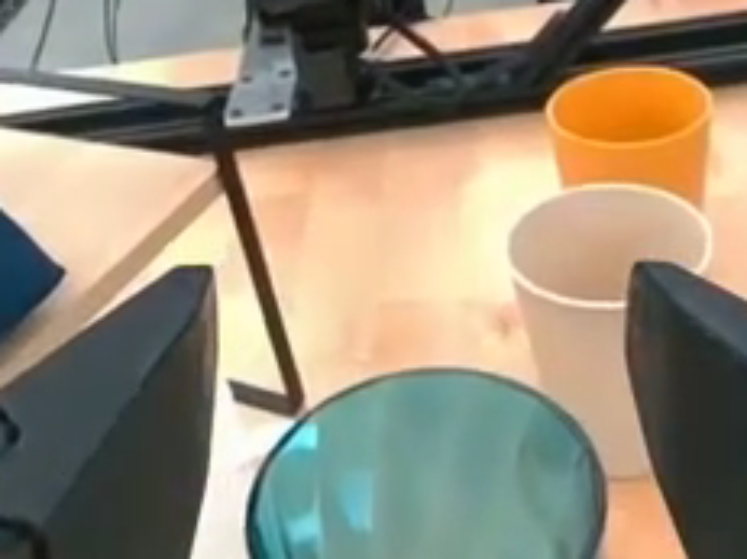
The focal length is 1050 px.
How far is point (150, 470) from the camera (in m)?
0.08
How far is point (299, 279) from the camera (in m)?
0.62
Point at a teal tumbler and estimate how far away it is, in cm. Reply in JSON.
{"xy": [428, 495], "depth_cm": 30.1}
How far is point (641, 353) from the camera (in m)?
0.10
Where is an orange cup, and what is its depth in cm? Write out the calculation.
Pixel: (628, 114)
Endpoints: (549, 124), (707, 139)
Size in the image = √((707 − 549)² + (139 − 124)²) = 159 px
True size ≈ 7.9 cm
Depth = focal length × true size ÷ size in the image = 1050 × 7.9 ÷ 159 = 52.2 cm
